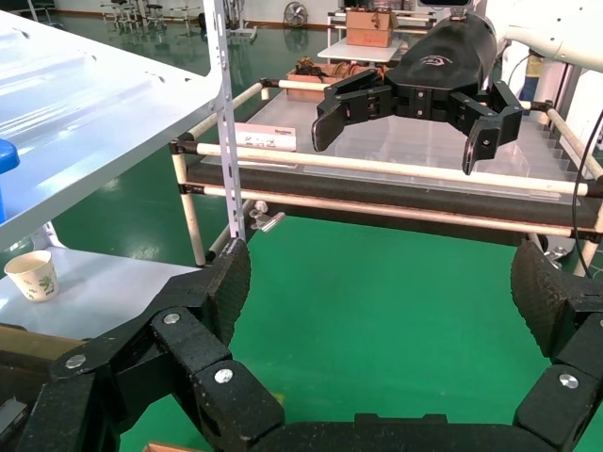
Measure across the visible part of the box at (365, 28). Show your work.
True size ≈ 34.7 cm
Edges: (346, 27), (393, 30)
Size in the image = √((393 - 346)² + (30 - 27)²) = 47 px
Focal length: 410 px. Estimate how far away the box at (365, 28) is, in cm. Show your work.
Depth = focal length × true size / size in the image = 410 × 34.7 / 47 = 302.7 cm
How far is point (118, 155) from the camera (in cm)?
43.0
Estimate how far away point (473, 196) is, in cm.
101.6
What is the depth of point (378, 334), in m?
0.61
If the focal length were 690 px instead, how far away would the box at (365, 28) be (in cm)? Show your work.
Depth = focal length × true size / size in the image = 690 × 34.7 / 47 = 509.4 cm
